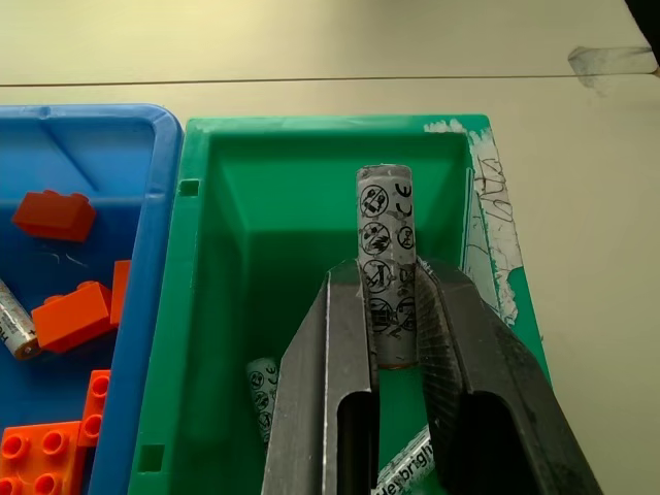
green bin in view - true
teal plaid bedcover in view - false
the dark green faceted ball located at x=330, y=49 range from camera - not in frame
